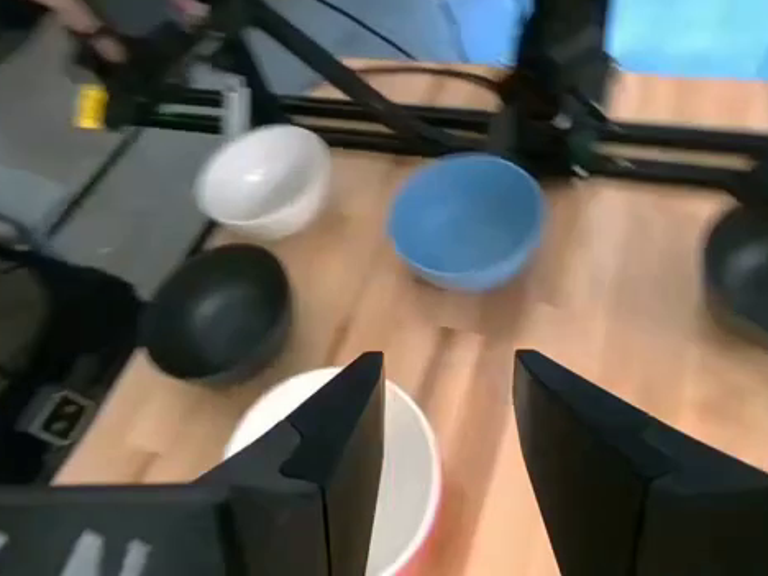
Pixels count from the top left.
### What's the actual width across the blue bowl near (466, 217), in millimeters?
About 150 mm

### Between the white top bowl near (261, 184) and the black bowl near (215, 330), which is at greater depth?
The white top bowl

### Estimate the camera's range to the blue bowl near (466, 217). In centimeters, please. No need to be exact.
About 58 cm

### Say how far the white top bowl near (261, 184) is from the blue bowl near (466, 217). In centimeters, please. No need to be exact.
About 26 cm

